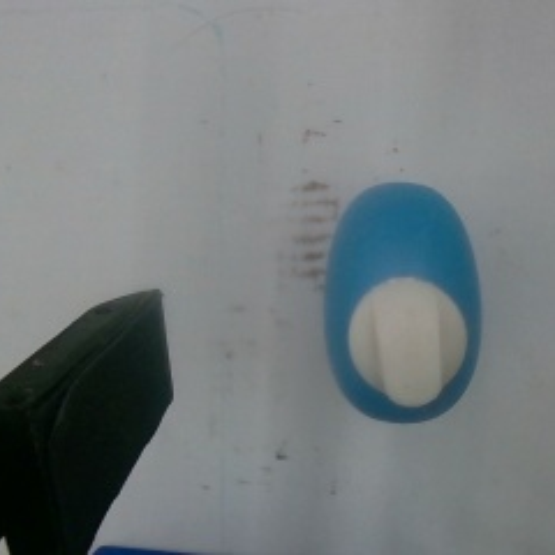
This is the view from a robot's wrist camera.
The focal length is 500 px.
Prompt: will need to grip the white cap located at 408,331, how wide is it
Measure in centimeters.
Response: 3.3 cm

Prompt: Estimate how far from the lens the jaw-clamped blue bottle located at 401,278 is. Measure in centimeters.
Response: 14.5 cm

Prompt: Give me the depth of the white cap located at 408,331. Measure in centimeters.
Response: 13.5 cm

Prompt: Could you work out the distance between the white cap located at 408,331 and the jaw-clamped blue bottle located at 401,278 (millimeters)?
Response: 18 mm

